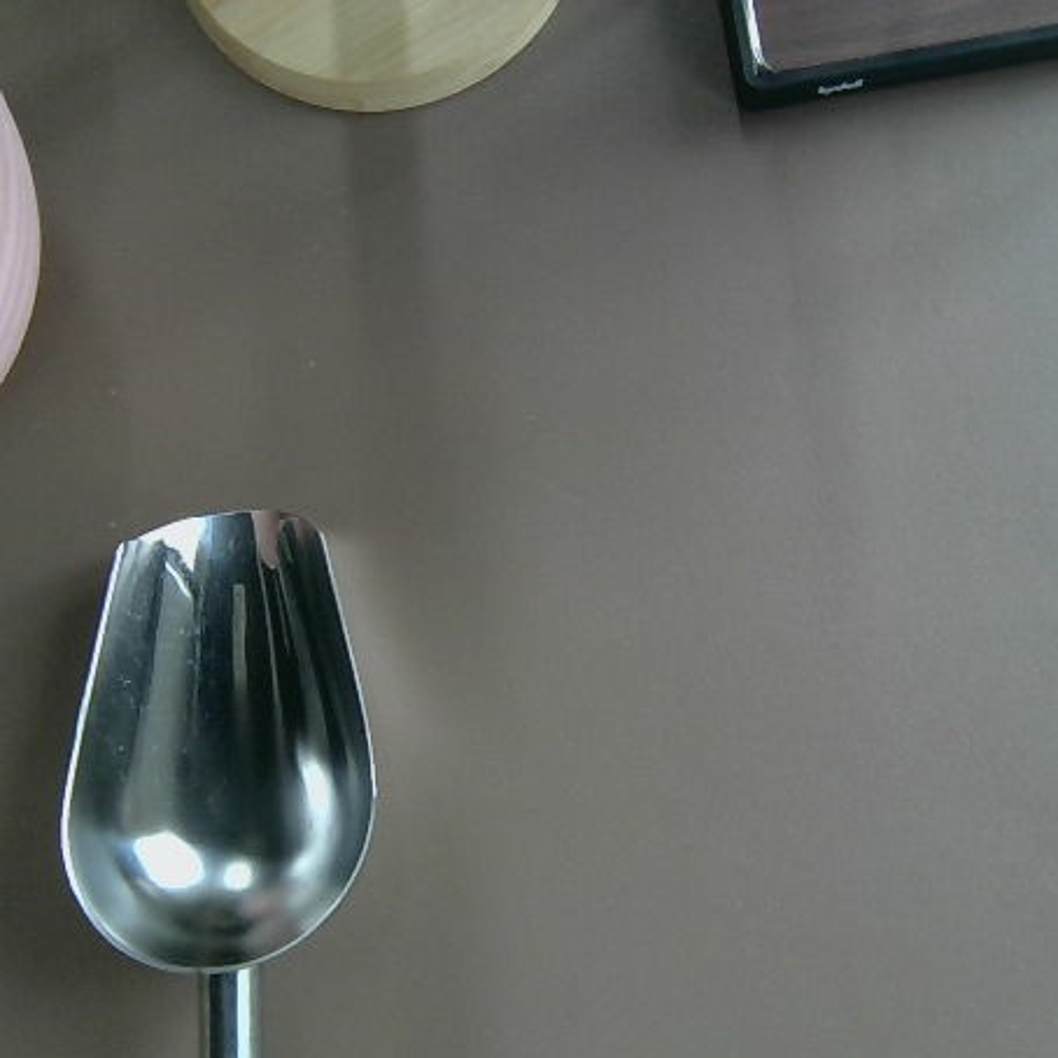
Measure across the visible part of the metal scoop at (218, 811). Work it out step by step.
Real span: about 9.6 cm
Edge pixels: (69, 784), (367, 838)
Span in pixels = sqrt((367 - 69)^2 + (838 - 784)^2) = 303 px
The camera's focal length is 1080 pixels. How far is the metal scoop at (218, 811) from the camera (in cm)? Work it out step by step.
Depth = focal length * real span / span in pixels = 1080 * 9.6 / 303 = 34.2 cm
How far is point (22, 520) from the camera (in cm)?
37.8
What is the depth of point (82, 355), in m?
0.38
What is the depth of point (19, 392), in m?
0.38
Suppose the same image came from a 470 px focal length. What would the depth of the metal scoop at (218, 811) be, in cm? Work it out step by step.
Depth = focal length * real span / span in pixels = 470 * 9.6 / 303 = 14.9 cm
